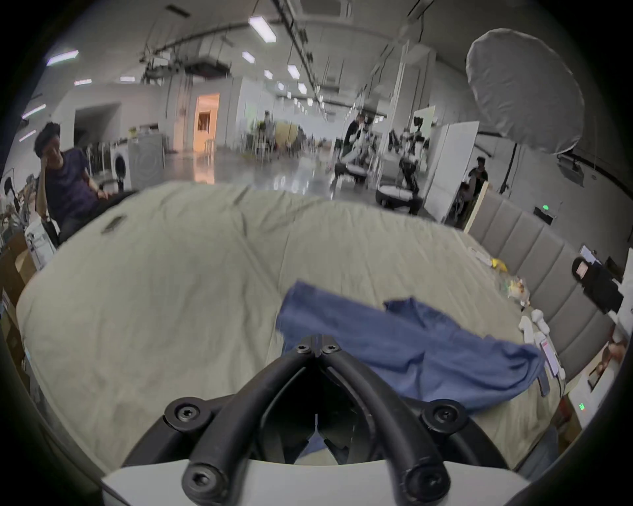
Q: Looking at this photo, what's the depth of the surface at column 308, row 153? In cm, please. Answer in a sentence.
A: From the lens, the surface at column 308, row 153 is about 614.7 centimeters away.
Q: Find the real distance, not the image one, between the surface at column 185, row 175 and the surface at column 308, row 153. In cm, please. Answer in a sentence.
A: The surface at column 308, row 153 lies at a distance from the surface at column 185, row 175 of about 445.4 centimeters.
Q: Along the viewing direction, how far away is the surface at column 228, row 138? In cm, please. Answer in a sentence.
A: Measured from the camera, the surface at column 228, row 138 is 536.4 centimeters away.
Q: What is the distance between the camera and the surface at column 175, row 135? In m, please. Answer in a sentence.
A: The z-distance from the camera to the surface at column 175, row 135 is 4.520 meters.
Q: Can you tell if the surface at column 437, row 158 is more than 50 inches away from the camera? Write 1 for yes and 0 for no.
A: 1
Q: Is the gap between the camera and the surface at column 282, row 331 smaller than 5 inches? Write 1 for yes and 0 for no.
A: 0
